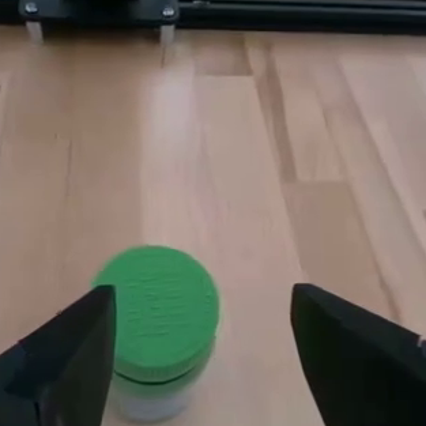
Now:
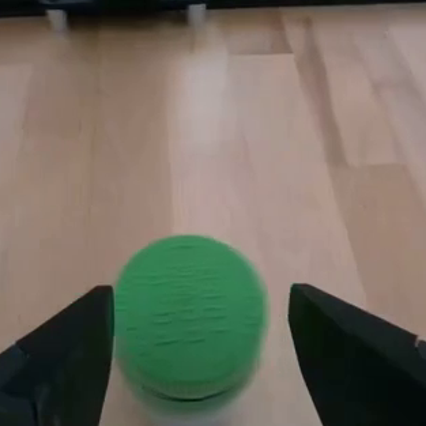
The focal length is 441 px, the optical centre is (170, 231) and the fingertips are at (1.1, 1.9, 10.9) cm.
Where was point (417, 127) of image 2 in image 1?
[359, 149]
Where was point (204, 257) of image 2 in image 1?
[169, 264]
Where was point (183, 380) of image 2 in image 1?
[149, 366]
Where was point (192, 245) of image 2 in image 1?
[158, 254]
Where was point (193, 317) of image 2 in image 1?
[159, 313]
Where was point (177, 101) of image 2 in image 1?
[147, 116]
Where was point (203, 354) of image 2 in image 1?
[167, 344]
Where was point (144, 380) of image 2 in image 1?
[117, 367]
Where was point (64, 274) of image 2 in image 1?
[41, 276]
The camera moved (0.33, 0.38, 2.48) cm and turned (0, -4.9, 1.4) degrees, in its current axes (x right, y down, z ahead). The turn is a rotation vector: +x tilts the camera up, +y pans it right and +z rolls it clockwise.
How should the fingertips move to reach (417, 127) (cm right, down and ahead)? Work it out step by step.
Match in image 1: (359, 149)
Lens distortion: small, but there's too little parallax to triangulate reliably
Depth by eye ~ 28.3 cm
Right of the camera ~ 16.0 cm
Down from the camera ~ -6.8 cm
Offset = (right, down, depth) - fingertips = (16.0, -6.8, 28.3) - (1.1, 1.9, 10.9) = (14.9, -8.7, 17.4) cm
Between the fingers? no
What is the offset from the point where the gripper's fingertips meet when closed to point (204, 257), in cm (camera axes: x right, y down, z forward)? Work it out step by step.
Match in image 1: (169, 264)
Lens distortion: small
Corrected for the turn = (169, 264) rotated by (0, 4.9, -1.4) degrees = (208, 264)
Parallax in y = 264 - 257 = 7 px, too small to triangulate
Depth by eye ~ 13.4 cm
Right of the camera = (x - centre x) * depth / focal length = (204 - 170) * 13.4 / 441 = 1.0 cm
Down from the camera = (y - centre y) * depth / focal length = (257 - 231) * 13.4 / 441 = 0.8 cm
Offset = (right, down, depth) - fingertips = (1.0, 0.8, 13.4) - (1.1, 1.9, 10.9) = (-0.1, -1.1, 2.5) cm
Between the fingers? no
